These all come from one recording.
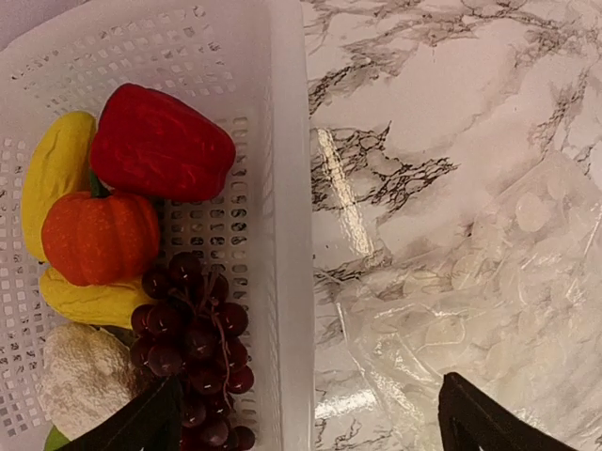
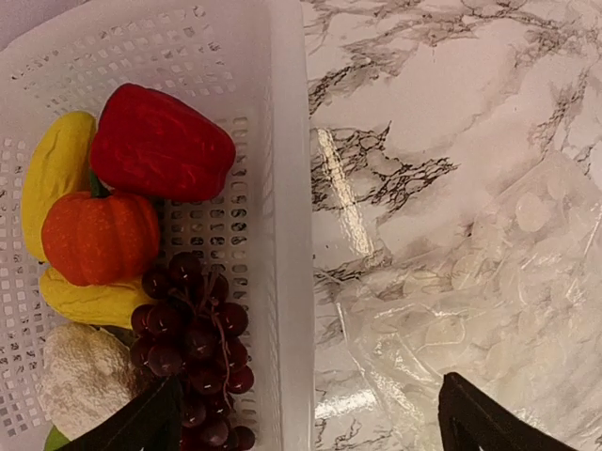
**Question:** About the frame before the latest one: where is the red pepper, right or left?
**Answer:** left

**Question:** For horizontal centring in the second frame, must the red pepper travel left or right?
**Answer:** right

